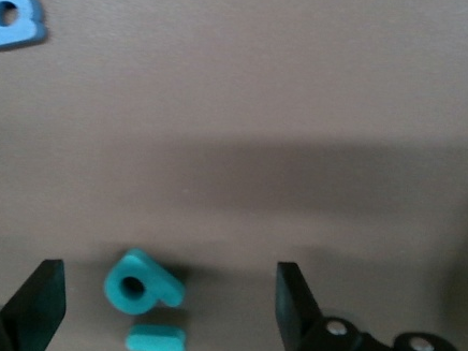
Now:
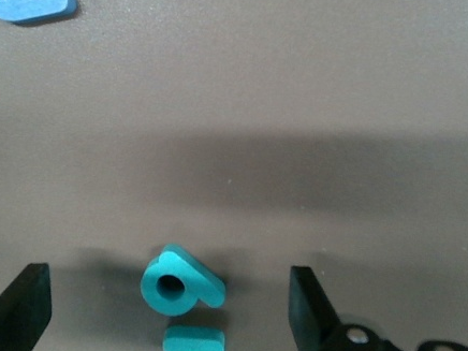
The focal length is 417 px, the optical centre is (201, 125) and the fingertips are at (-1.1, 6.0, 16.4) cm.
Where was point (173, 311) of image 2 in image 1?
[135, 311]
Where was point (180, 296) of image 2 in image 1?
[142, 297]
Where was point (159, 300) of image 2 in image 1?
[122, 299]
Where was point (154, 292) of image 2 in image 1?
[117, 292]
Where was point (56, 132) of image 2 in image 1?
[28, 147]
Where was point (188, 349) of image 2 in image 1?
[149, 346]
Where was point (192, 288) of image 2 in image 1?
[152, 289]
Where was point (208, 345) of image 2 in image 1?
[168, 342]
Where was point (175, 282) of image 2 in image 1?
[137, 284]
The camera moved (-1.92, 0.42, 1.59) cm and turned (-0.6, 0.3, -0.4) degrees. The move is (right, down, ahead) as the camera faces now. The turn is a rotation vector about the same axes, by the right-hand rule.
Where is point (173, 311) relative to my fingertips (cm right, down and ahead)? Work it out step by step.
Same point in image 1: (135, 311)
Lens distortion: small
With the camera's turn undone = (135, 311) rotated by (0.6, -0.3, 0.4) degrees = (132, 305)
Disparity in x = 132 - 173 = -41 px
Pixels from centre = 132 - 201 = -69 px
Depth = (focal length * move right - pixels from centre * move ahead) / disparity = (417 * (-1.92) - (-69) * 1.59) / (-41) = (-800.64 - (-109.71)) / (-41) = -690.93 / (-41) = 16.9 cm
Right of the camera = (x - centre x) * depth / focal length = (173 - 201) * 16.9 / 417 = -1.1 cm
Down from the camera = (y - centre y) * depth / focal length = (311 - 125) * 16.9 / 417 = 7.5 cm
From the fingertips = (right, down, depth) - fingertips = (-1.1, 7.5, 16.9) - (-1.1, 6.0, 16.4) = (0.0, 1.5, 0.5) cm
Is that point where the fingertips would close? maybe
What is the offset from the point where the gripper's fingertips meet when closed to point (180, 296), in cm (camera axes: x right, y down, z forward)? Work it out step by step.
Same point in image 1: (142, 297)
Lens distortion: small
With the camera's turn undone = (142, 297) rotated by (0.6, -0.3, 0.4) degrees = (139, 292)
Disparity in x = 139 - 180 = -41 px
Pixels from centre = 139 - 201 = -62 px
Depth = (focal length * move right - pixels from centre * move ahead) / disparity = (417 * (-1.92) - (-62) * 1.59) / (-41) = (-800.64 - (-98.58)) / (-41) = -702.06 / (-41) = 17.1 cm
Right of the camera = (x - centre x) * depth / focal length = (180 - 201) * 17.1 / 417 = -0.9 cm
Down from the camera = (y - centre y) * depth / focal length = (296 - 125) * 17.1 / 417 = 7.0 cm
From the fingertips = (right, down, depth) - fingertips = (-0.9, 7.0, 17.1) - (-1.1, 6.0, 16.4) = (0.2, 1.0, 0.7) cm
Is that point where the fingertips would close? maybe
